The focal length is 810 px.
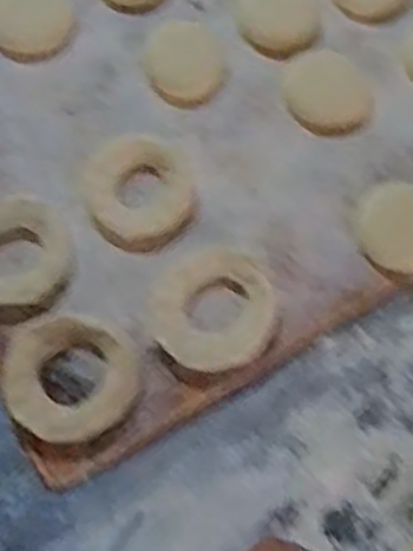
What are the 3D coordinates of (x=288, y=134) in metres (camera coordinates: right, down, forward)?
(0.064, -0.110, 0.618)

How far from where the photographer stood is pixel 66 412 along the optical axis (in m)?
0.553

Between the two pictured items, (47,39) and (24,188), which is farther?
(47,39)

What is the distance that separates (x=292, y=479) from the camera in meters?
0.549

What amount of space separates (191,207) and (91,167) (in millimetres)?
81

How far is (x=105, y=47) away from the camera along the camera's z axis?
0.636 metres

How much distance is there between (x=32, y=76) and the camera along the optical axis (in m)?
0.638

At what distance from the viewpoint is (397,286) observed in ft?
1.921

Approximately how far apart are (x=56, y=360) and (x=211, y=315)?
108mm

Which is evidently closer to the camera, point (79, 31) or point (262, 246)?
point (262, 246)

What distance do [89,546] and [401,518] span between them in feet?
0.650

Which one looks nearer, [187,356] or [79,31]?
[187,356]

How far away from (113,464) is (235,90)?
0.287 m

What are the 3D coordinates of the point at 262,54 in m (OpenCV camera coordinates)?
(0.045, -0.177, 0.634)

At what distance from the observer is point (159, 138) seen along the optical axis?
0.617 metres

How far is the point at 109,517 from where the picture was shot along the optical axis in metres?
0.544

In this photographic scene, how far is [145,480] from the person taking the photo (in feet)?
1.803

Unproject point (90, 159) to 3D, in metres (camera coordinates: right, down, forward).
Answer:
(-0.087, -0.088, 0.609)

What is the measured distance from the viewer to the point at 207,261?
58.7cm

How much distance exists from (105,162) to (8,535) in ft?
0.840

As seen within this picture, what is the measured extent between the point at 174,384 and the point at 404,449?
160 millimetres
